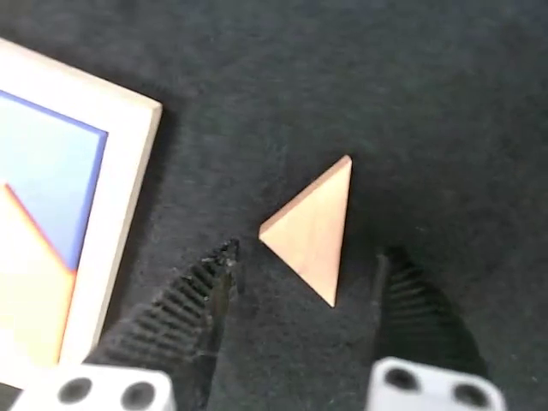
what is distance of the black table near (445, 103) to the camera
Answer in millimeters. about 110 mm
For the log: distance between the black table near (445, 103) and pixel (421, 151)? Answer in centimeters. about 1.5 cm
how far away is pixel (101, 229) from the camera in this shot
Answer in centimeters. about 12.3 cm
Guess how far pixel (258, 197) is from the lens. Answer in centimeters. about 12.2 cm
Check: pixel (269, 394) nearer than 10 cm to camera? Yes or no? no
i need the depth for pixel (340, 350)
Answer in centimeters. about 14.7 cm
